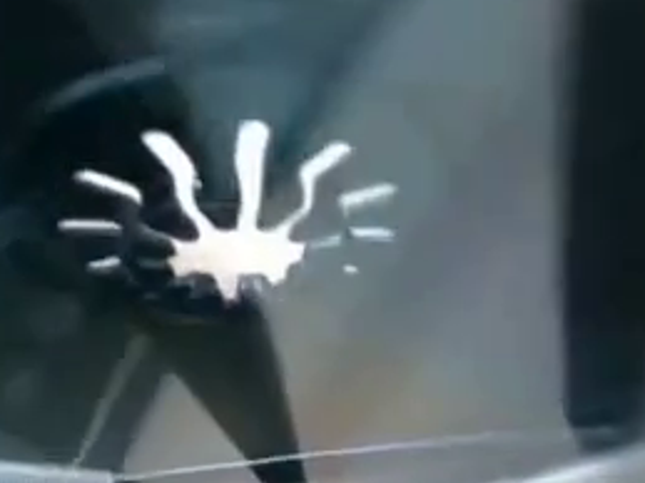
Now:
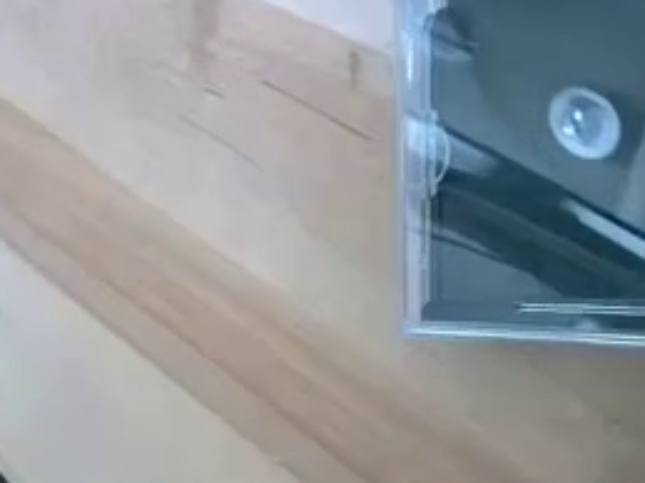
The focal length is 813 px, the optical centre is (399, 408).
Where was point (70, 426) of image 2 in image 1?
out of view
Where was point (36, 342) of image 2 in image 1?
out of view
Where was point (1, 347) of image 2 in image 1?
out of view
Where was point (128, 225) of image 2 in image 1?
out of view
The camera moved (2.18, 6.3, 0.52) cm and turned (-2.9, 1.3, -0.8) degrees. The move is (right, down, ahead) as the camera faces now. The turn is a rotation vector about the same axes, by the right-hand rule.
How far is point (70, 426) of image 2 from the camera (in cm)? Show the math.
In image 1: out of view, so can't triangulate
Depth by eye: about 19.2 cm
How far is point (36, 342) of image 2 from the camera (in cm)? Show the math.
In image 1: out of view, so can't triangulate
Depth by eye: about 19.6 cm
